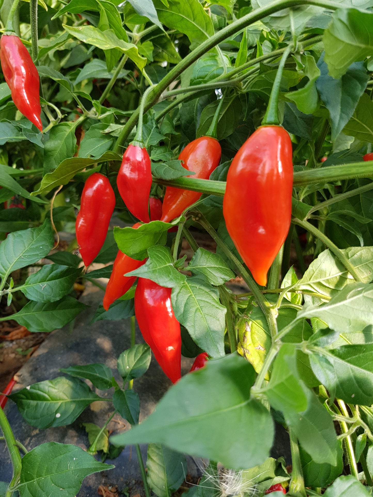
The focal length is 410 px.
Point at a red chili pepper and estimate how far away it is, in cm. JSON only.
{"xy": [260, 198], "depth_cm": 18.2}
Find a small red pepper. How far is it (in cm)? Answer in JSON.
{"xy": [159, 325], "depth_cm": 23.4}
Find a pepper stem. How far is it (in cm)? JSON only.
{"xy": [274, 94], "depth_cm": 18.6}
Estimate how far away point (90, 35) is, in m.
0.21
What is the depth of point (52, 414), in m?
0.29
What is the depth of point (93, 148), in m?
0.26
